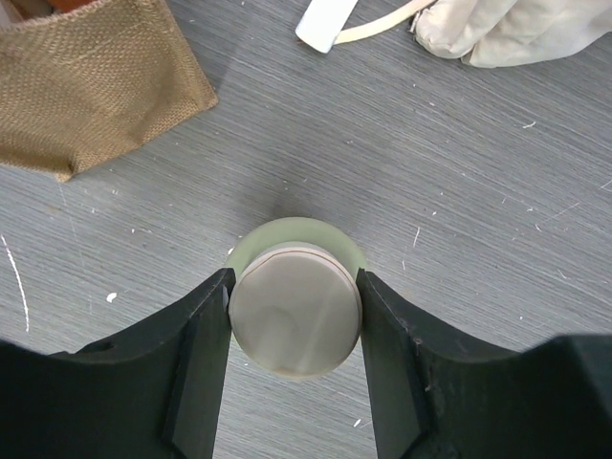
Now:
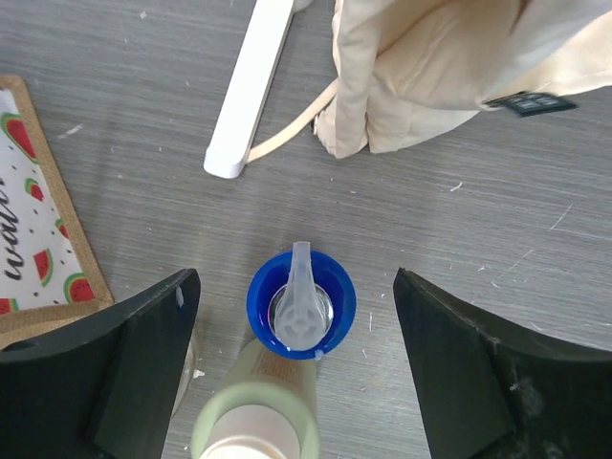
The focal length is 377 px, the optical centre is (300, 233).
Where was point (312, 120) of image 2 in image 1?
[412, 16]
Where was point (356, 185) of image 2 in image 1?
[436, 98]
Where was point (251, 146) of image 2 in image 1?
[342, 28]
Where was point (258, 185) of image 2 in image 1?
[339, 72]
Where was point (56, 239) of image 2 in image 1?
hidden
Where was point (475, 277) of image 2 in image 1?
[522, 216]
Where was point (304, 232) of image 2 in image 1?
[374, 132]
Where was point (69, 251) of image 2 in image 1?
hidden
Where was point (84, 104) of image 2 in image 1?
out of view
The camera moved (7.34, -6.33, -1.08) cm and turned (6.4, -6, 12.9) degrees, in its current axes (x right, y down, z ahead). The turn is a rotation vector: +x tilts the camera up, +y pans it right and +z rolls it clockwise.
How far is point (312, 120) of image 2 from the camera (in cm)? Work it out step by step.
Match in image 1: (412, 16)
Lens distortion: small
Corrected for the turn = (412, 16) rotated by (-6.4, 6, -12.9) degrees = (402, 41)
Shift in x = 402 - 312 = 90 px
Pixels from centre = 402 - 300 = 102 px
Depth = (focal length * move right - pixels from centre * move ahead) / shift = (377 * 7.34 - 102 * (-1.08)) / 90 = (2767.18 - (-110.16)) / 90 = 2877.34 / 90 = 32.0 cm
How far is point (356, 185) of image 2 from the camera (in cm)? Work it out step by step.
Match in image 1: (436, 98)
Lens distortion: small
Corrected for the turn = (436, 98) rotated by (-6.4, 6, -12.9) degrees = (446, 108)
Shift in x = 446 - 356 = 90 px
Pixels from centre = 446 - 300 = 146 px
Depth = (focal length * move right - pixels from centre * move ahead) / shift = (377 * 7.34 - 146 * (-1.08)) / 90 = (2767.18 - (-157.68)) / 90 = 2924.86 / 90 = 32.5 cm
